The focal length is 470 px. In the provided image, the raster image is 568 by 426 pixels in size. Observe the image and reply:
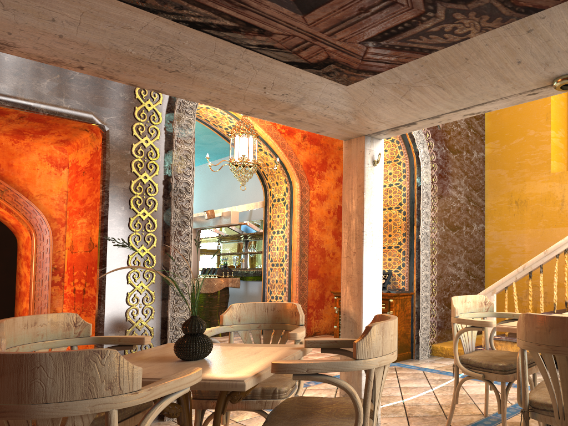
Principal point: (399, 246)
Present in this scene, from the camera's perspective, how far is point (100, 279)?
13.7ft

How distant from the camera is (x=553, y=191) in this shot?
8.09 metres

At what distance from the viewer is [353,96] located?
3.02 metres

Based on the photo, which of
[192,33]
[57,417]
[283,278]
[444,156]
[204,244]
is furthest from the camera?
[204,244]

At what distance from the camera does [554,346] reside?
2.58 metres

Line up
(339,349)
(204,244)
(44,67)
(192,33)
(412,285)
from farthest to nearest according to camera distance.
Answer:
(204,244) → (412,285) → (44,67) → (339,349) → (192,33)

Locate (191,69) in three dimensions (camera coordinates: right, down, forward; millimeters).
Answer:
(-1088, -921, 2456)

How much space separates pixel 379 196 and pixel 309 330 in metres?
6.61

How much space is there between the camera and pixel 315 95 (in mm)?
2937

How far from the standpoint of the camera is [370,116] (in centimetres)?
325

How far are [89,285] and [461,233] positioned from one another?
223 inches

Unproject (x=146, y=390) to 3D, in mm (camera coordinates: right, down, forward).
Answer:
(-909, 524, 1726)

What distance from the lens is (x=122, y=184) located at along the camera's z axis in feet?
14.2

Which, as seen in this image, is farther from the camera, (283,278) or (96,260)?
(283,278)

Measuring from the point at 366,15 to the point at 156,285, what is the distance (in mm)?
3522

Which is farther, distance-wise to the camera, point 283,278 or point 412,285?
point 283,278

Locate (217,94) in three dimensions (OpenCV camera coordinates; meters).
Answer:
(-1.07, -0.89, 2.77)

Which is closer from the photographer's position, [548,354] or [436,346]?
[548,354]

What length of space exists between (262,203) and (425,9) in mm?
8950

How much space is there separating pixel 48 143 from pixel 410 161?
4.65m

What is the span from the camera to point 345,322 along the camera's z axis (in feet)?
12.2

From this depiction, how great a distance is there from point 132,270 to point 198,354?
2321mm

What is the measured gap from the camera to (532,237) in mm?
8325
